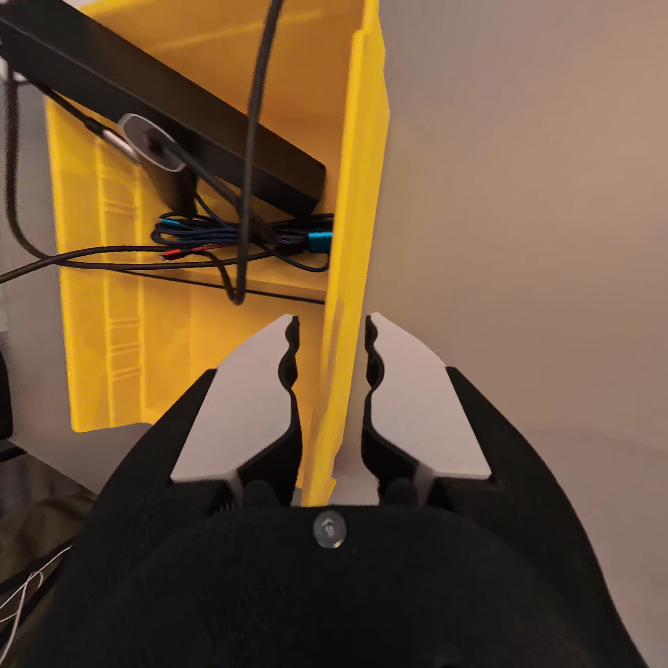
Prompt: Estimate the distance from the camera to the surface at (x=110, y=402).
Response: 0.246 metres.

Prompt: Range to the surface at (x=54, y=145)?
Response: 0.184 metres.

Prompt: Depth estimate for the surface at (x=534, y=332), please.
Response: 0.188 metres.

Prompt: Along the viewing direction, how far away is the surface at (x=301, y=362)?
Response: 0.256 metres.

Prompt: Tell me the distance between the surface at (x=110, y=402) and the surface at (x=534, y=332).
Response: 0.341 metres.

